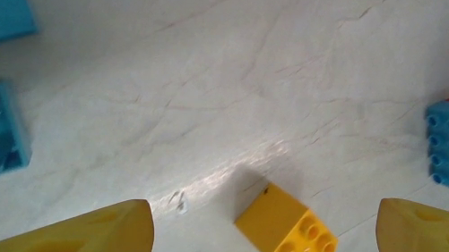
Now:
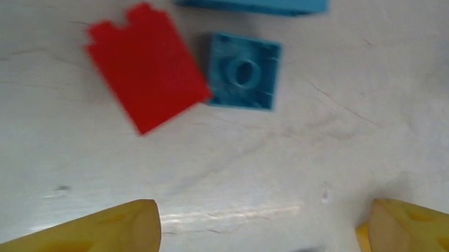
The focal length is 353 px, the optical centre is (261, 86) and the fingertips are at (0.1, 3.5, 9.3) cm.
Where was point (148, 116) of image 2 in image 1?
out of view
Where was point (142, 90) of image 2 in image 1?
out of view
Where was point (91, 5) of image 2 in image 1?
out of view
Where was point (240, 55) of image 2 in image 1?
out of view
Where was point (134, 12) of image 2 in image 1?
out of view
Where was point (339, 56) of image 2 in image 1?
[130, 54]
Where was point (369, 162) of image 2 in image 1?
[223, 151]
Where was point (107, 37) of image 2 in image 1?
out of view
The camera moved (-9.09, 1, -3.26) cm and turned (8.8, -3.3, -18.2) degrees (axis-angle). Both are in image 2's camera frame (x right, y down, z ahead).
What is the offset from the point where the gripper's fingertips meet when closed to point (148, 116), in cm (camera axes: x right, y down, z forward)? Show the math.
Match in image 1: out of view, so can't triangulate
Depth by eye ≈ 13.1 cm
Right of the camera = (x − centre x) × depth ÷ focal length = (148 − 261) × 13.1 ÷ 353 = -4.2 cm
Down from the camera = (y − centre y) × depth ÷ focal length = (116 − 86) × 13.1 ÷ 353 = 1.1 cm
Offset = (right, down, depth) − fingertips = (-4.2, 1.1, 13.1) − (0.1, 3.5, 9.3) = (-4.3, -2.4, 3.8) cm
Would closing now pinch that exact spot? no
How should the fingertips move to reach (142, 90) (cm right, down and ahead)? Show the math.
Match in image 1: out of view, so can't triangulate
Depth by eye ≈ 12.9 cm
Right of the camera = (x − centre x) × depth ÷ focal length = (142 − 261) × 12.9 ÷ 353 = -4.3 cm
Down from the camera = (y − centre y) × depth ÷ focal length = (90 − 86) × 12.9 ÷ 353 = 0.1 cm
Offset = (right, down, depth) − fingertips = (-4.3, 0.1, 12.9) − (0.1, 3.5, 9.3) = (-4.4, -3.4, 3.6) cm
Would closing now pinch that exact spot? no
